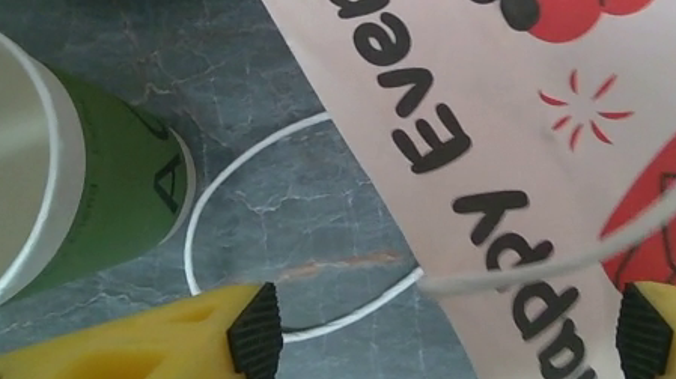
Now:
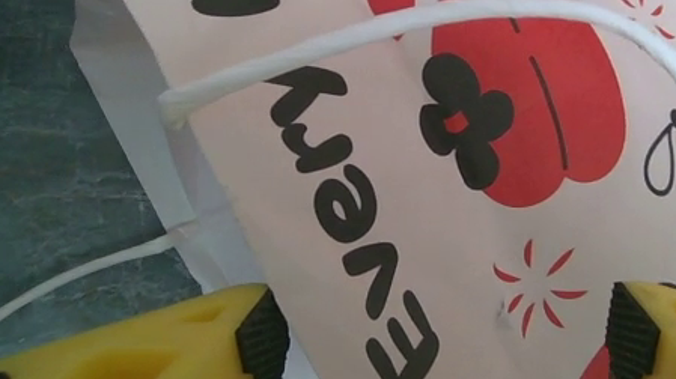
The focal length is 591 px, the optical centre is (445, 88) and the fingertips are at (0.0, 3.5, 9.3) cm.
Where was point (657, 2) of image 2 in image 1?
out of view
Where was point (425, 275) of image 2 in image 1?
[463, 95]
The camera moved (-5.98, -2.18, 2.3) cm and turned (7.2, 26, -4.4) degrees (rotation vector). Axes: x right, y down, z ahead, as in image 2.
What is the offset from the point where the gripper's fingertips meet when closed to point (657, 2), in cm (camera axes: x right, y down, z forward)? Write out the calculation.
Match in image 1: out of view, so can't triangulate
Depth ≈ 16.4 cm
Right of the camera = (x − centre x) × depth / focal length = (657 − 445) × 16.4 / 591 = 5.9 cm
Down from the camera = (y − centre y) × depth / focal length = (2 − 88) × 16.4 / 591 = -2.4 cm
Offset = (right, down, depth) − fingertips = (5.9, -2.4, 16.4) − (0.0, 3.5, 9.3) = (5.9, -5.9, 7.1) cm
Between the fingers? no
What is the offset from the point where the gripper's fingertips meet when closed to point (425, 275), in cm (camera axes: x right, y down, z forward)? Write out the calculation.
Match in image 1: (463, 95)
Lens distortion: small
Corrected for the turn = (463, 95) rotated by (-7.2, -26, 4.4) degrees = (173, 166)
Disparity in x = 173 − 425 = -252 px
Pixels from centre = 173 − 445 = -272 px
Depth = (focal length × move right − pixels from centre × move ahead) / disparity = (591 × (-5.98) − (-272) × 2.3) / (-252) = (-3534.18 − (-625.6)) / (-252) = -2908.58 / (-252) = 11.5 cm
Right of the camera = (x − centre x) × depth / focal length = (425 − 445) × 11.5 / 591 = -0.4 cm
Down from the camera = (y − centre y) × depth / focal length = (275 − 88) × 11.5 / 591 = 3.6 cm
Offset = (right, down, depth) − fingertips = (-0.4, 3.6, 11.5) − (0.0, 3.5, 9.3) = (-0.4, 0.1, 2.2) cm
Between the fingers? no
